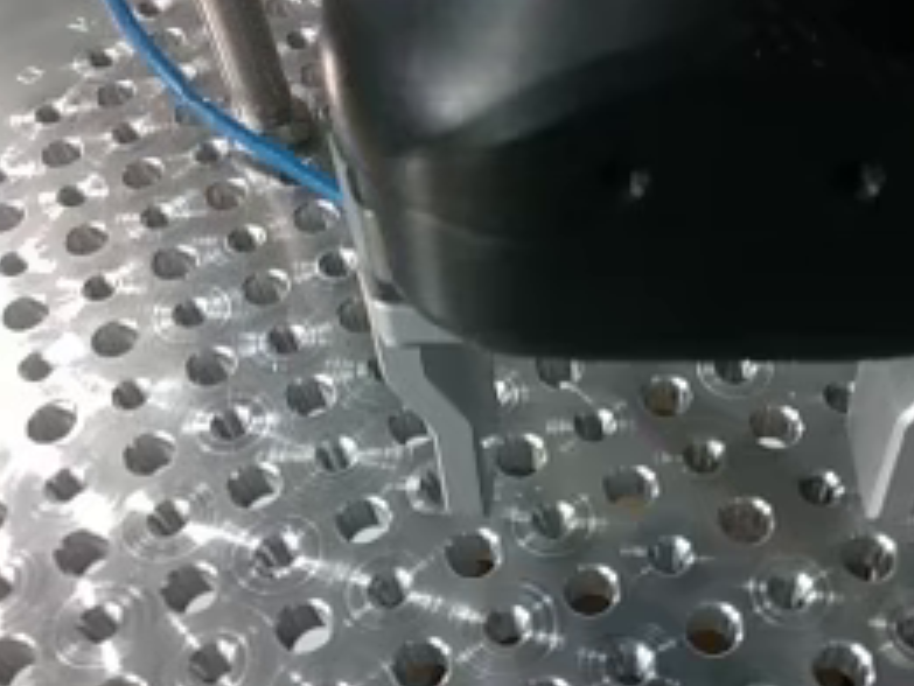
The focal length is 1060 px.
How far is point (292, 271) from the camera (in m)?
0.21
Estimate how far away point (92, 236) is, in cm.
21.4
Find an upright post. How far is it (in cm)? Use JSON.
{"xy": [246, 71], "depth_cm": 20.9}
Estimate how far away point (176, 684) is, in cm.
16.1
